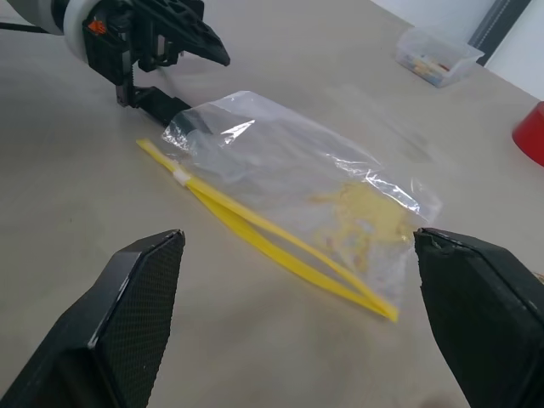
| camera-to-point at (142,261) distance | 2.9 inches |
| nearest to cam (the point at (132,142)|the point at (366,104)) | The point at (132,142) |
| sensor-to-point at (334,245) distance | 9.6 inches |
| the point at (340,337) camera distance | 7.6 inches |
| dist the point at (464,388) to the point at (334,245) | 6.8 inches |
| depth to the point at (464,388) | 2.9 inches |
